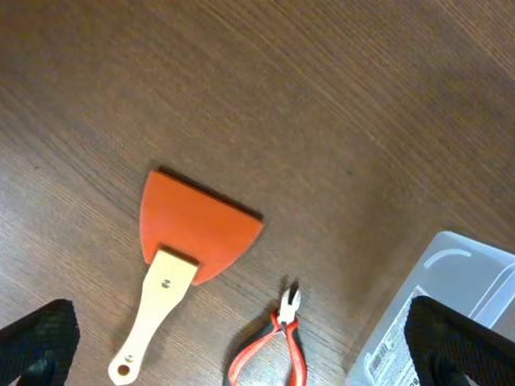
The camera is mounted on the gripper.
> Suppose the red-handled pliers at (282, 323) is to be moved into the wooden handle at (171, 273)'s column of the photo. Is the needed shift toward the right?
No.
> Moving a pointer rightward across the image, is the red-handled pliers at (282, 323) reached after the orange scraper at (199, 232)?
Yes.
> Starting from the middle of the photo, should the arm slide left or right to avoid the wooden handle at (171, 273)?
Right.
